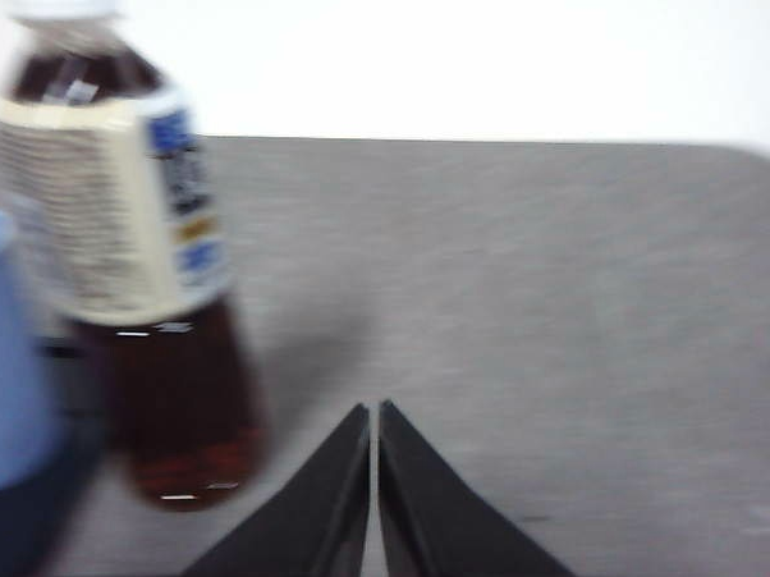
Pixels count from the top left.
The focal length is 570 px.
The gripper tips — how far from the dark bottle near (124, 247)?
111 mm
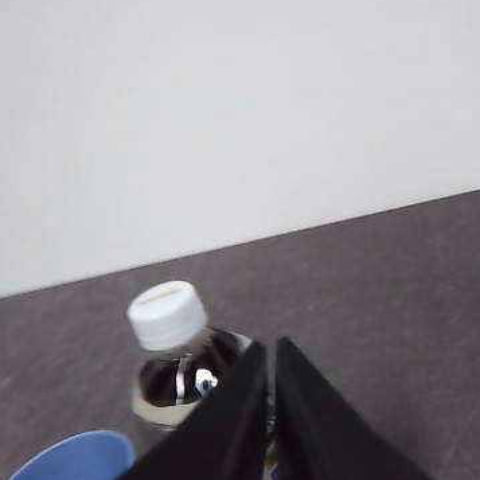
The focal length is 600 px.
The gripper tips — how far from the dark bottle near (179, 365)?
146 mm
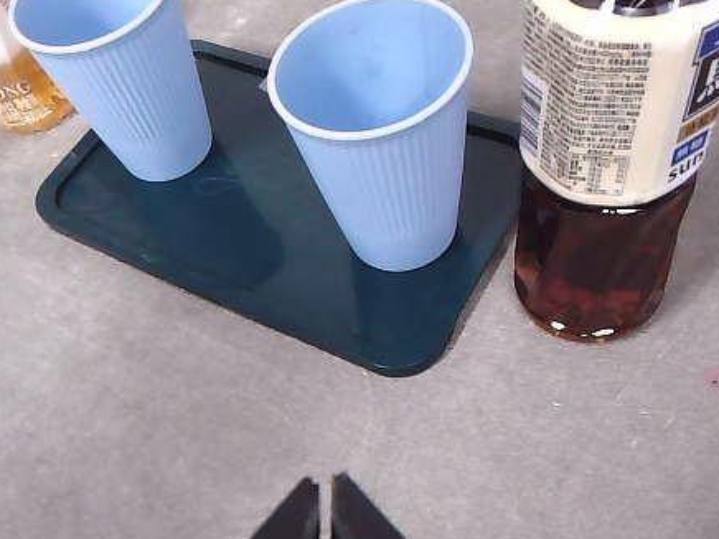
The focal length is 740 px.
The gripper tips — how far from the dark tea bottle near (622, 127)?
164 mm
